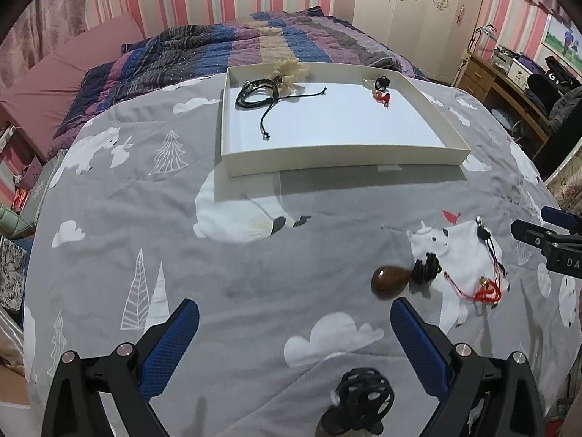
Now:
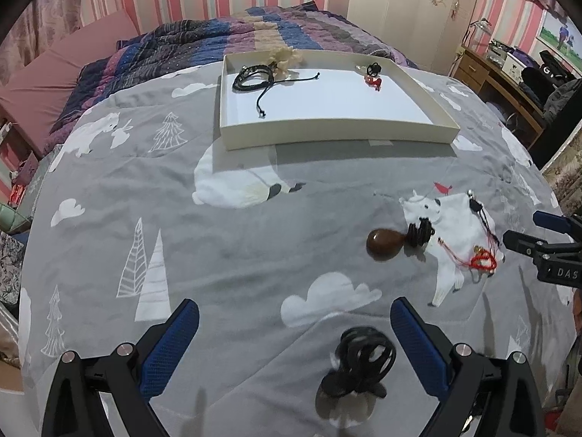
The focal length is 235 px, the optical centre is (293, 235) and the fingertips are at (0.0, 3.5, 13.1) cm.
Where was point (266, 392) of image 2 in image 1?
[268, 425]
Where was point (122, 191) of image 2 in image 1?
[122, 217]
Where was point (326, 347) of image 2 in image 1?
[327, 385]
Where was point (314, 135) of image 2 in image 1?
[320, 162]
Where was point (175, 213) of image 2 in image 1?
[176, 246]
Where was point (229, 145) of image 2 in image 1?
[231, 172]
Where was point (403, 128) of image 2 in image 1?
[412, 153]
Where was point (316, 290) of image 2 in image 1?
[319, 330]
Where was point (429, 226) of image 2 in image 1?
[436, 263]
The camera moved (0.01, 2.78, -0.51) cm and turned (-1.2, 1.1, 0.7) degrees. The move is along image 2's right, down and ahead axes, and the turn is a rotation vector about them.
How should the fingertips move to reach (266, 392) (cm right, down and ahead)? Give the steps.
Same point in image 1: (268, 425)
Lens distortion: too large to triangulate
Depth ~ 14.1 cm
Right of the camera ~ -1.9 cm
Down from the camera ~ 11.3 cm
From the fingertips = (right, down, depth) - fingertips = (-1.9, 11.3, 14.1) - (0.0, 3.5, 13.1) = (-1.9, 7.8, 1.0) cm
Would closing now pinch that exact spot? no
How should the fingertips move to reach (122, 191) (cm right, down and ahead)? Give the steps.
Same point in image 1: (122, 217)
Lens distortion: too large to triangulate
Depth ~ 20.8 cm
Right of the camera ~ -19.1 cm
Down from the camera ~ -5.0 cm
From the fingertips = (right, down, depth) - fingertips = (-19.1, -5.0, 20.8) - (0.0, 3.5, 13.1) = (-19.1, -8.5, 7.7) cm
Would closing now pinch that exact spot? no
